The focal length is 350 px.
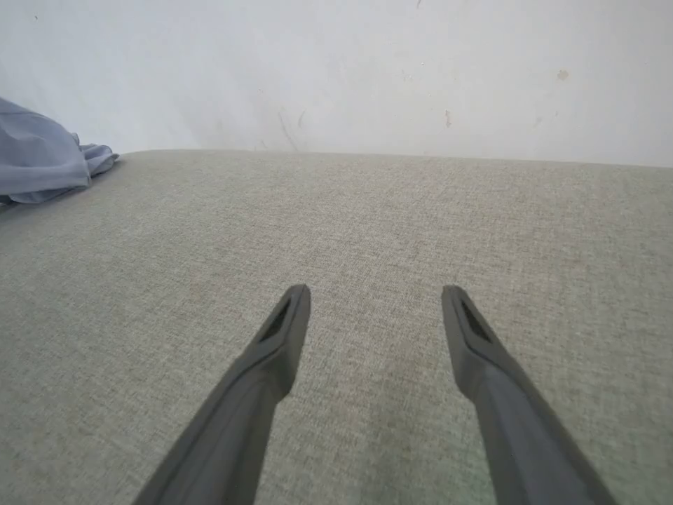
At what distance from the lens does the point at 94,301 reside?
0.211m

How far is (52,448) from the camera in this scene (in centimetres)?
14.4

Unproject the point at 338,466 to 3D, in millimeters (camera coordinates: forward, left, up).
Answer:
(111, -1, -68)

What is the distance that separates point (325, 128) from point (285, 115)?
0.233 feet

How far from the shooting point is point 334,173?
30.7 centimetres

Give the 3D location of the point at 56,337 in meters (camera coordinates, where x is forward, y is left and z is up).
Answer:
(0.194, 0.145, -0.044)

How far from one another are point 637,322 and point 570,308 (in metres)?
0.025

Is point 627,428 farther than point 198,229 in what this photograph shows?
No

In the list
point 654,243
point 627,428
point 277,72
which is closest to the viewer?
point 627,428

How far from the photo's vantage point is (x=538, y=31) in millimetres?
321

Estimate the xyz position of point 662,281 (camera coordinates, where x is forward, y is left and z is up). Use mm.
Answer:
(137, -146, -13)

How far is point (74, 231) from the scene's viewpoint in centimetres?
29.9

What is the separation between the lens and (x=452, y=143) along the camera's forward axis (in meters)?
0.442

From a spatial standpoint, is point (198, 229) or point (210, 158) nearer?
point (198, 229)

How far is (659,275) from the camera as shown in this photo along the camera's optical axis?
0.140m

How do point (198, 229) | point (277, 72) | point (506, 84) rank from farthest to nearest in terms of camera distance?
point (277, 72)
point (506, 84)
point (198, 229)

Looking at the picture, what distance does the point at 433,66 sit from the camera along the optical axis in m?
0.395

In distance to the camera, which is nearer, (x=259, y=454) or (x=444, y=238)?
(x=259, y=454)

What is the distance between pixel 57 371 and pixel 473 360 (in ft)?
0.631

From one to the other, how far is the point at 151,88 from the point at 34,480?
0.689m

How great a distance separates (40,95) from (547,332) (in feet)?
3.749

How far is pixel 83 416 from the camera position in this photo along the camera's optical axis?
151mm

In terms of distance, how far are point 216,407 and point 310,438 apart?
6.0 centimetres
